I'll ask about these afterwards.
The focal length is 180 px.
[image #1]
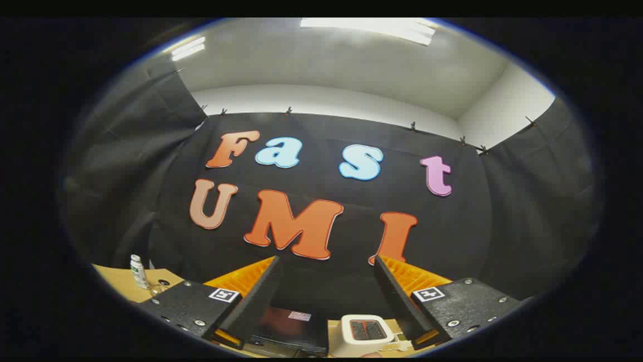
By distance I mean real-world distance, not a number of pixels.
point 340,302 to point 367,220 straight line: 16.2 inches.
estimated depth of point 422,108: 87.7 inches.
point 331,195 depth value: 30.9 inches.
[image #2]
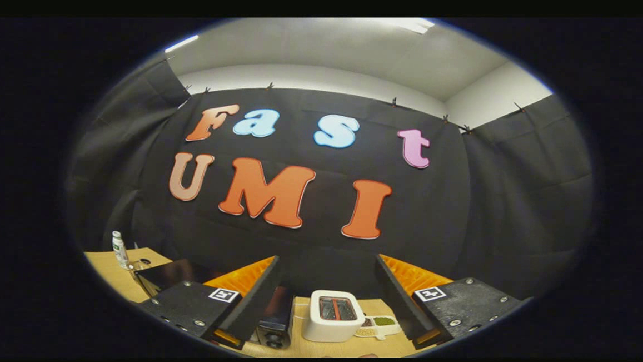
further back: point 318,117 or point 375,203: Point 318,117.
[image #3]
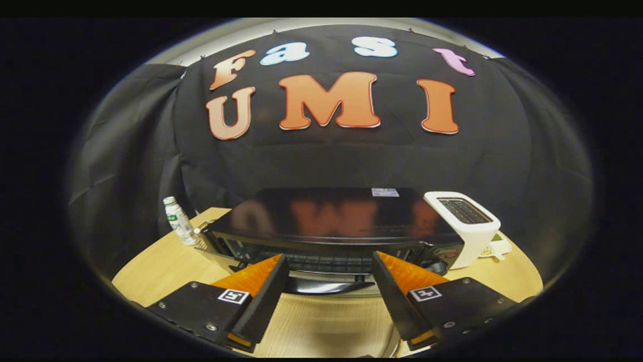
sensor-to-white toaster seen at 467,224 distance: 9.0 inches.
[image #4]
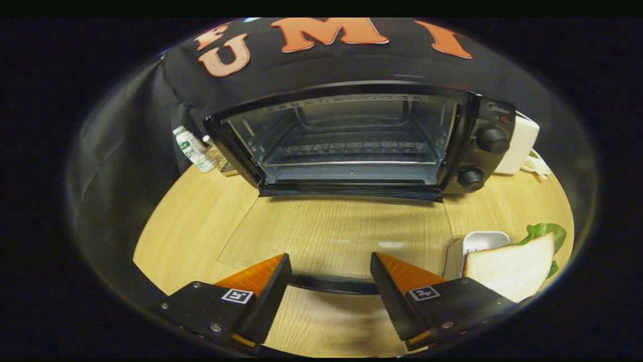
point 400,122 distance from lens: 13.1 inches.
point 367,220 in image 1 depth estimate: 28.4 inches.
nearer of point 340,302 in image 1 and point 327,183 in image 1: Point 340,302 in image 1.
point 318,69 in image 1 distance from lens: 81.0 inches.
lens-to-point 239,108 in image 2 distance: 35.4 inches.
